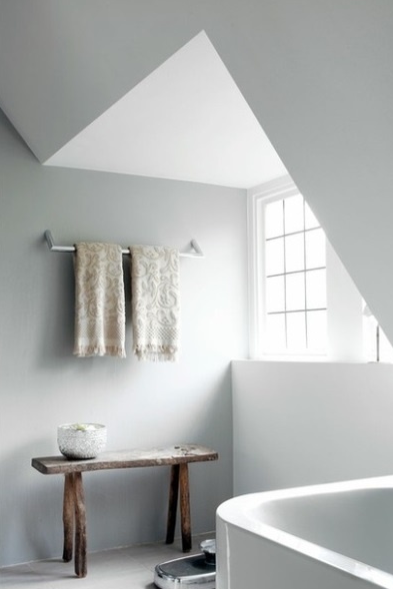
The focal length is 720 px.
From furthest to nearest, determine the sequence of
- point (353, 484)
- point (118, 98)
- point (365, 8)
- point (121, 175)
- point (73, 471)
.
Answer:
1. point (121, 175)
2. point (73, 471)
3. point (118, 98)
4. point (353, 484)
5. point (365, 8)

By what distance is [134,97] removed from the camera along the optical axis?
290cm

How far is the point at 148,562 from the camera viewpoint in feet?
12.1

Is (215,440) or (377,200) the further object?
(215,440)

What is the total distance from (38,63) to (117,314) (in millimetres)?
1339

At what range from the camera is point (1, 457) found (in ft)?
12.2

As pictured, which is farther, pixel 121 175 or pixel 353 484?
pixel 121 175

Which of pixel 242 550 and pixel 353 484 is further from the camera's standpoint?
pixel 353 484

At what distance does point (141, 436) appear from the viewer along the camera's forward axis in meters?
4.08

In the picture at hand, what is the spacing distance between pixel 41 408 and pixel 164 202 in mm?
1387

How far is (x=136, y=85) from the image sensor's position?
2742 mm

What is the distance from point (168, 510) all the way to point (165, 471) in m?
0.23

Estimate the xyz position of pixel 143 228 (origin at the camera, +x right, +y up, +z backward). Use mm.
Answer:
(-307, 384, -4166)

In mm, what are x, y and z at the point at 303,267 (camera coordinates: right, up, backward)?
(609, 156, -4081)

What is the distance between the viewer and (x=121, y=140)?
3503 millimetres

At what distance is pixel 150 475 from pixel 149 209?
1.55m

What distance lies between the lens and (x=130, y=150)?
368 cm

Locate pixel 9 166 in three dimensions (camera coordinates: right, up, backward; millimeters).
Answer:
(-989, 679, -3827)

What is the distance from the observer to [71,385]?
391 centimetres

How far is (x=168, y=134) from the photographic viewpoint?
344 centimetres

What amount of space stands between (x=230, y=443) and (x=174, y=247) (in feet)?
4.08

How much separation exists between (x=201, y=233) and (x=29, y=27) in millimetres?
1683

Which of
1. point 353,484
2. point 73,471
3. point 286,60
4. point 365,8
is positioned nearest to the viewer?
point 365,8
